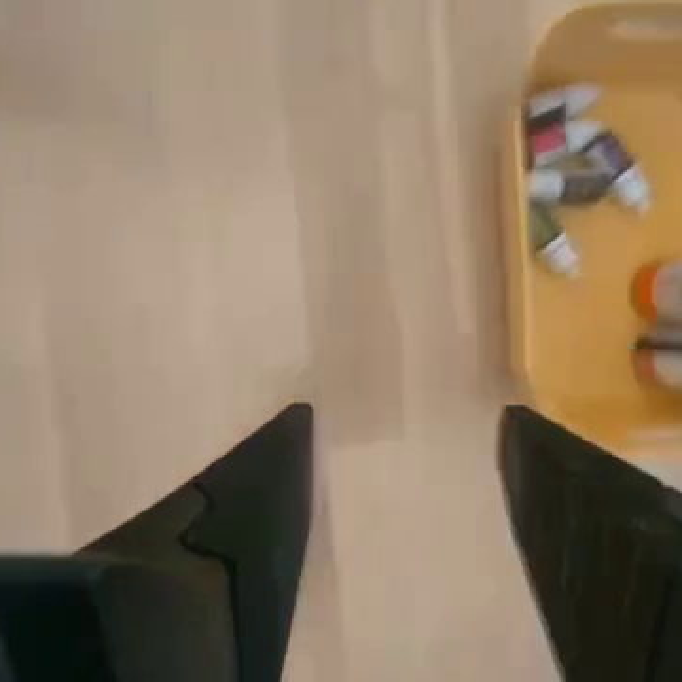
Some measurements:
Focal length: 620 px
The bin seen at <675, 226> is located 312 millimeters from the end effector's fingertips.
